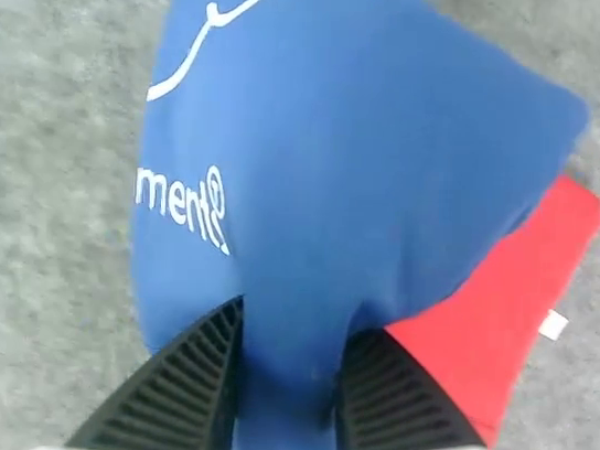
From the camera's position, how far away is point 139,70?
0.257 meters

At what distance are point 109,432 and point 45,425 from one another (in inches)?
8.70

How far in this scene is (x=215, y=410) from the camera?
0.299 ft

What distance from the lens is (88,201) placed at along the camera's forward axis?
25.9 cm

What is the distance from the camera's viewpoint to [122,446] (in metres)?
0.081

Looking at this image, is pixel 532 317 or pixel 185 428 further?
pixel 532 317

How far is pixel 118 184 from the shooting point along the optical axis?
0.852ft

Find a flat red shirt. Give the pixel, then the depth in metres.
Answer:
(509,301), 0.264 metres

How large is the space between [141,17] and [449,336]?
229 millimetres

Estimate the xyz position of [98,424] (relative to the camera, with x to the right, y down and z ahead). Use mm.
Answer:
(-33, 33, 84)

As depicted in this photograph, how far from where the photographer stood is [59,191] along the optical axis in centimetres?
25.8

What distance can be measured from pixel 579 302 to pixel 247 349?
254 millimetres

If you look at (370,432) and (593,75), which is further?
(593,75)

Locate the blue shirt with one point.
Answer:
[334, 160]

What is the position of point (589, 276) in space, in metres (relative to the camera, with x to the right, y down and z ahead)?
(0.177, 0.031, 0.297)

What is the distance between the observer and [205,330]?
114mm

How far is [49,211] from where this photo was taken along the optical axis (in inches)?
10.15

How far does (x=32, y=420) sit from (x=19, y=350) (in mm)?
38

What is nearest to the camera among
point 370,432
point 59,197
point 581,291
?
point 370,432
